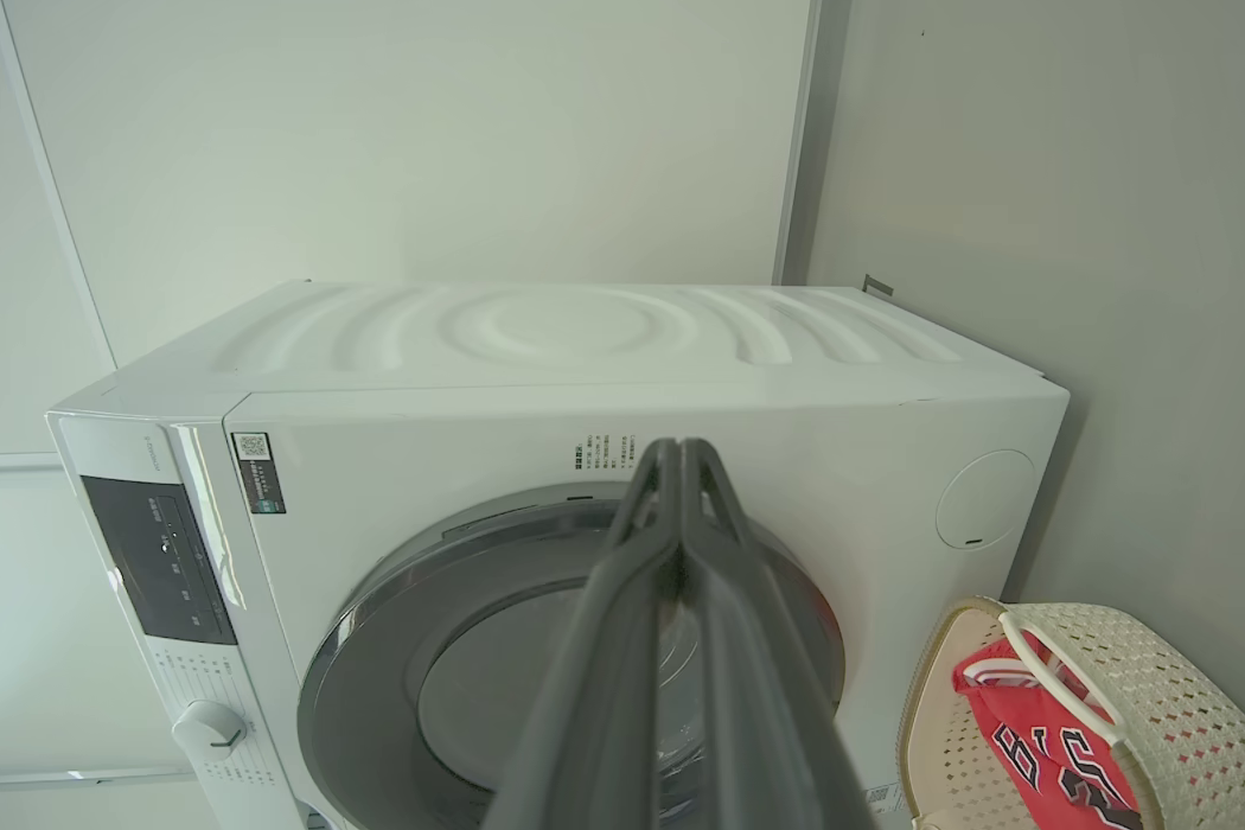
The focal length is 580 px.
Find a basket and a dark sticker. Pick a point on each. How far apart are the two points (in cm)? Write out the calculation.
Basket: at (1188, 746), depth ≈ 35.0 cm
Dark sticker: at (250, 444), depth ≈ 37.5 cm
Gap in the image plane ≈ 62.9 cm
Depth gap = 37.5 - 35.0 = 2.5 cm
Total distance = sqrt(gap in the image plane^2 + depth gap^2) = sqrt(62.9^2 + 2.5^2) = 62.9 cm
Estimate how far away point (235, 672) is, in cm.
44.9
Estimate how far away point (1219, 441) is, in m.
0.401
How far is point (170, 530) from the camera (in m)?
0.395
